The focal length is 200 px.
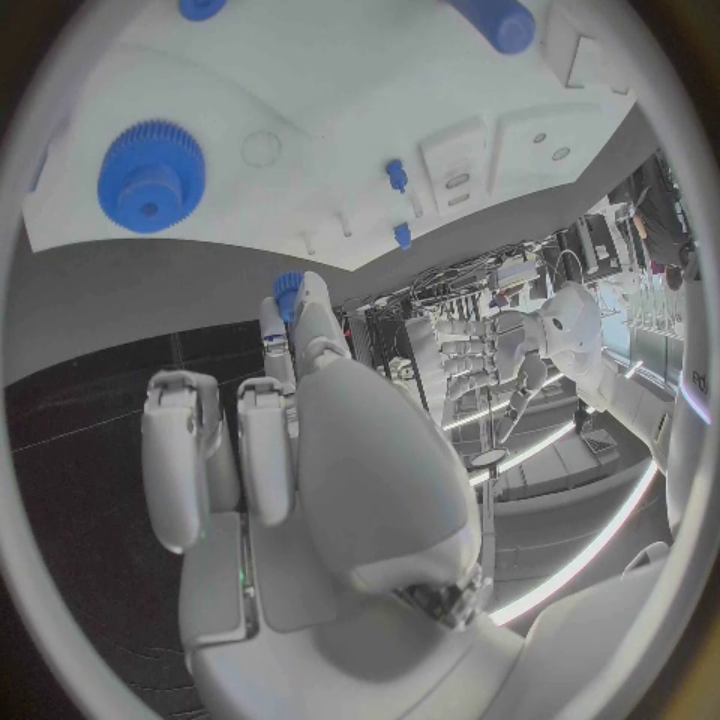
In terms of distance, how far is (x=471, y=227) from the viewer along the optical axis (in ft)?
0.94

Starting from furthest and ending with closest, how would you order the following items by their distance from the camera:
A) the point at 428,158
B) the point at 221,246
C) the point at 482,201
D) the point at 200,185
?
the point at 482,201, the point at 221,246, the point at 428,158, the point at 200,185

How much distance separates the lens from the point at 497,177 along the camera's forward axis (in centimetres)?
14.4

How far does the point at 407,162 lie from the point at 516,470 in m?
4.33

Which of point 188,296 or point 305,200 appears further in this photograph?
point 188,296

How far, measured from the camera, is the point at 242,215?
0.12 meters

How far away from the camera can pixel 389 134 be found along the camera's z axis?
0.10 meters

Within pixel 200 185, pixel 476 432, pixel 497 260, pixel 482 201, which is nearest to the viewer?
pixel 200 185

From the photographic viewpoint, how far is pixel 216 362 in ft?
1.92

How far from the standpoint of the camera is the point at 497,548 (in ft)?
6.39

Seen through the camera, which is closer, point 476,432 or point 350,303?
point 350,303

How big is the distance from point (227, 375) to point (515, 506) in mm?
3885

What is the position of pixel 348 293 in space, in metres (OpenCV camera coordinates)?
(-0.013, -0.136, 0.503)

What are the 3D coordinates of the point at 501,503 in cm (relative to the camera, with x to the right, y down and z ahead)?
(239.0, 185.7, 243.8)

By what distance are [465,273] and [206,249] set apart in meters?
0.67

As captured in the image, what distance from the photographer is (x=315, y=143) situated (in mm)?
92

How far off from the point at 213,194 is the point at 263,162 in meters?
0.04

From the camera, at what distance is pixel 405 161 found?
0.13m

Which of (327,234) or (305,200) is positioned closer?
(305,200)

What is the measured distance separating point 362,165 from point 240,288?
21.2 cm

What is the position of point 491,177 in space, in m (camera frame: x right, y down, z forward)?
(0.138, -0.147, 0.144)

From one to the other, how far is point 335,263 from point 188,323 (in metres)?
0.26

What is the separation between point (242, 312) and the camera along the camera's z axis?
1.139 ft
